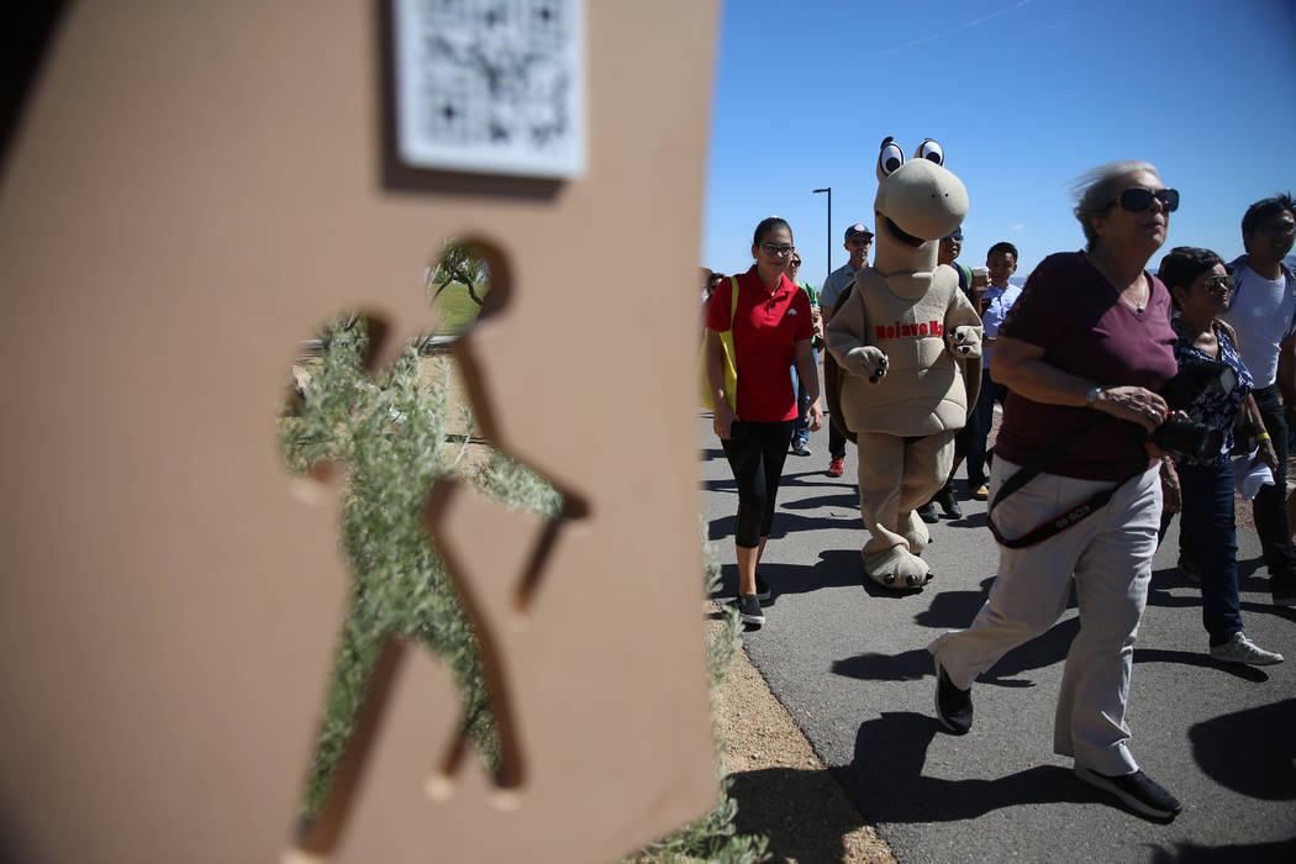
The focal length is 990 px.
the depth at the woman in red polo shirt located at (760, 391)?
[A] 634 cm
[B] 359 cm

[B]

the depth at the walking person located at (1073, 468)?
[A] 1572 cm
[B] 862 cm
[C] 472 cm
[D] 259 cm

[D]

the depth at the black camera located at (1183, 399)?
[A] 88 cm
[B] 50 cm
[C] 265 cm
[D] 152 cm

[C]

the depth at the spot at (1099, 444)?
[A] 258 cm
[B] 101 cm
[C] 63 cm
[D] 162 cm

[A]

